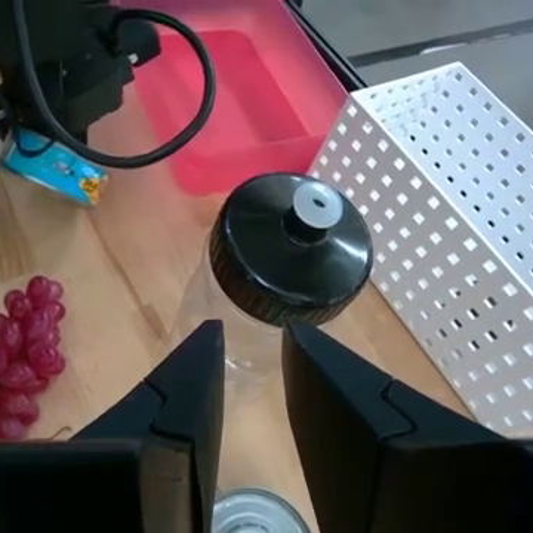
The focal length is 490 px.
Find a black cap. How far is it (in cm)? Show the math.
Location: (292, 247)
Edge pixels: (222, 205), (356, 295)
Size in pixels = sqrt((356 - 222)**2 + (295 - 205)**2) = 161 px
Physical size ~ 6.4 cm
Depth = focal length * physical size / size in pixels = 490 * 6.4 / 161 = 19.5 cm
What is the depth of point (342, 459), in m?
0.072
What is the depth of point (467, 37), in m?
2.438
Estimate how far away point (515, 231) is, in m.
0.452
